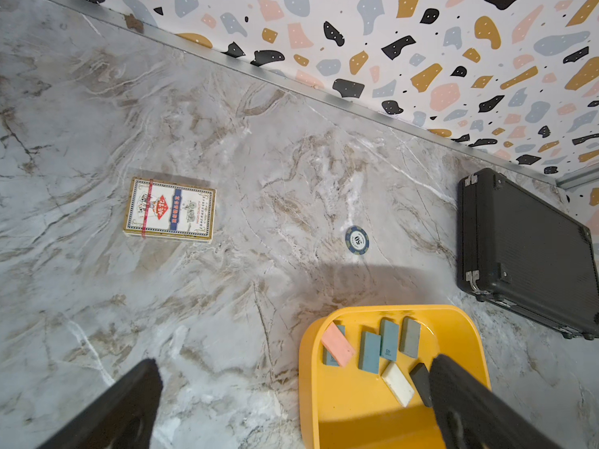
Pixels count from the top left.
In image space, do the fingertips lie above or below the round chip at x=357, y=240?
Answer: below
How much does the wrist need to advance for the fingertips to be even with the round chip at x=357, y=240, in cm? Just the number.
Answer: 27.9
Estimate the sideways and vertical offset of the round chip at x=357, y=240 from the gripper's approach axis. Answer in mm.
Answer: 91 right and 120 down
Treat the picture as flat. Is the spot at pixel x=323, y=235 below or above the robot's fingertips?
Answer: above
